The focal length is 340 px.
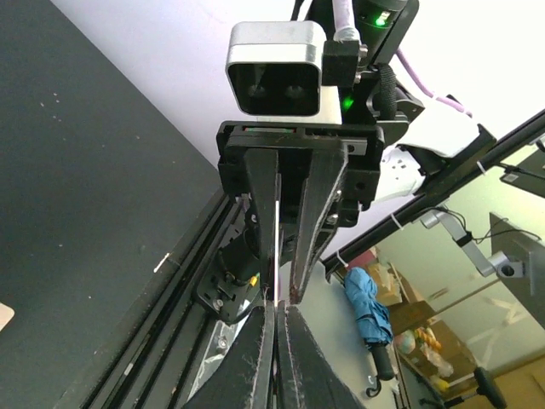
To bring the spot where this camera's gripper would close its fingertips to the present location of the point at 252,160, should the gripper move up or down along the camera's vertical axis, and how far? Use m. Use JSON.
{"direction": "up", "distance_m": 0.058}

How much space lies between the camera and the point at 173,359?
34.6 cm

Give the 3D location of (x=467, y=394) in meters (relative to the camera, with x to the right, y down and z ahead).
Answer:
(1.642, 1.580, 2.789)

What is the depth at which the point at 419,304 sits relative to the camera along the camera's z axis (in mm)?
2725

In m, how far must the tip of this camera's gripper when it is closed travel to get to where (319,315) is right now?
0.60

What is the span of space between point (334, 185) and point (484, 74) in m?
0.64

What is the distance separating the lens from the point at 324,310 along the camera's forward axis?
2.258 feet

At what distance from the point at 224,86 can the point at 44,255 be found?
0.51 m

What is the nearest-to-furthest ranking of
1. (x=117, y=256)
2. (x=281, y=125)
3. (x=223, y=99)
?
1. (x=281, y=125)
2. (x=117, y=256)
3. (x=223, y=99)

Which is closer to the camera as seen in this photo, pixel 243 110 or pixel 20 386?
pixel 243 110

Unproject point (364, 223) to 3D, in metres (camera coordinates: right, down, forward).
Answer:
(0.213, 0.039, 0.788)

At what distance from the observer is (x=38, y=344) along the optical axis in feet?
0.86

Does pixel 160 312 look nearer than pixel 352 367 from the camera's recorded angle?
Yes

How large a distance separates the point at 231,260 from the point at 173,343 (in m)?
0.15

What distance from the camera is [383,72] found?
259 mm

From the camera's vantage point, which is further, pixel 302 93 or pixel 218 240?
pixel 218 240

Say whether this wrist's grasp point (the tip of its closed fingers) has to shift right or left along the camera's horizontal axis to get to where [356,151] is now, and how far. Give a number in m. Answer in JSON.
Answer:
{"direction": "right", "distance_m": 0.049}

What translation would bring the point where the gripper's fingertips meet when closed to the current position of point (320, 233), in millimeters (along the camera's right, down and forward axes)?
(28, -17, 108)

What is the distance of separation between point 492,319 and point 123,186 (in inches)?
132.39

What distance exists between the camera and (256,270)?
1.617 feet

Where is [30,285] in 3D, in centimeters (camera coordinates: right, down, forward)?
(-21.0, 6.8, 28.4)

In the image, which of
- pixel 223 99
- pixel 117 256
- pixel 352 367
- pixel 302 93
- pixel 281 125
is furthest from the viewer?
pixel 223 99

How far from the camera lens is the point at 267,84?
0.15m

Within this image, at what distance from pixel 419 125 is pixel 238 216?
37.0 cm

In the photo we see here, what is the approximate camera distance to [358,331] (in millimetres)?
754

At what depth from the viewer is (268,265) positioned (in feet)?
0.53

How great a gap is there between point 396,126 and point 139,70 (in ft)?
2.05
